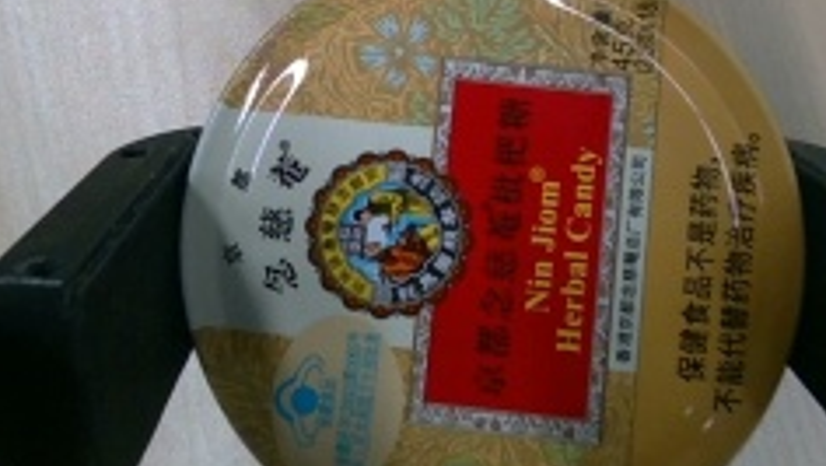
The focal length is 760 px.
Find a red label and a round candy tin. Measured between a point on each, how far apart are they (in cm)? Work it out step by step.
Red label: pixel (512, 355), depth: about 8.0 cm
Round candy tin: pixel (491, 243), depth: about 8.0 cm
Offset in the image plane: about 1.2 cm
Depth offset = 8.0 - 8.0 = 0.0 cm
Straight-line distance = sqrt(offset in the image plane^2 + depth offset^2) = sqrt(1.2^2 + 0.0^2) = 1.2 cm
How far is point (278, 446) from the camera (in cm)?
8.2
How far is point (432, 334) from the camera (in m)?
0.08
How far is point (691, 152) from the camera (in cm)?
7.9
